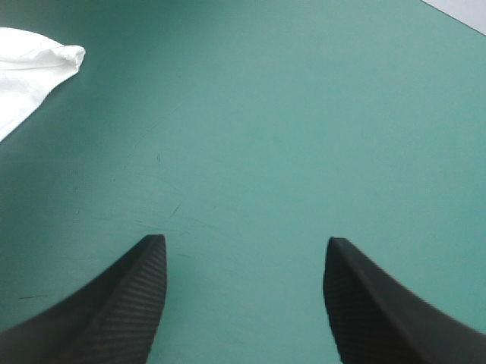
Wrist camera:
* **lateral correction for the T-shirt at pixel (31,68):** left by 20.5 centimeters
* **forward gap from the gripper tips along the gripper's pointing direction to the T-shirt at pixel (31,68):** 26.9 centimeters
